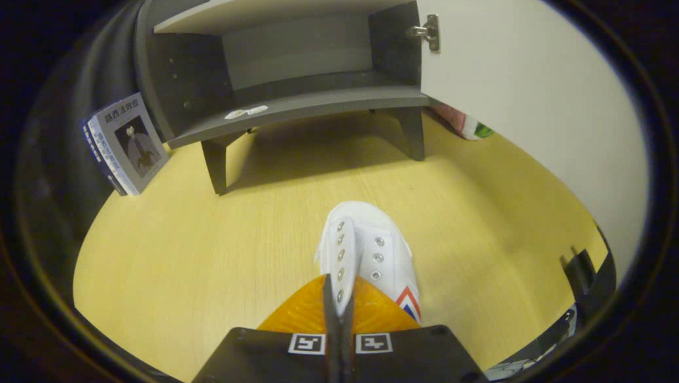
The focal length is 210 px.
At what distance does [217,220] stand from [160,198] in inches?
8.02

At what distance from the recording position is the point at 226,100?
1.124 ft

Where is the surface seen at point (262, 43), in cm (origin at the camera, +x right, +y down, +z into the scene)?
(-18.3, -40.3, 36.8)

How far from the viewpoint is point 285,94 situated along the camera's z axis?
11.67 inches

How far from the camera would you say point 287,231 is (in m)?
0.254

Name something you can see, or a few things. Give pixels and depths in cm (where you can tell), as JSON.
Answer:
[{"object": "book", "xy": [126, 143]}, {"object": "shoe", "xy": [368, 250]}, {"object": "cabinet", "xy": [283, 100], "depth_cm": 27.0}]

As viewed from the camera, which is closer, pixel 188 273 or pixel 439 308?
pixel 439 308

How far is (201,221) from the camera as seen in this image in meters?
0.272

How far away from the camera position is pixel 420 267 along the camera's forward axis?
0.667ft

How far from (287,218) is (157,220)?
10.35 inches

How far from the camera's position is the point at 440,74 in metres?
0.199

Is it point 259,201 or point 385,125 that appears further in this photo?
point 385,125

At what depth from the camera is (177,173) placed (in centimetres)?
39.5

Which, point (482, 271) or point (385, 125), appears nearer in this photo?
point (482, 271)

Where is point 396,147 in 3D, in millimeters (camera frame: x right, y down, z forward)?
(103, -90, 371)

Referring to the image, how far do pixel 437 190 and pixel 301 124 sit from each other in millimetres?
348

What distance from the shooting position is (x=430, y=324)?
0.498 feet

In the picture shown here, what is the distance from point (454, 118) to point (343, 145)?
24.8 cm
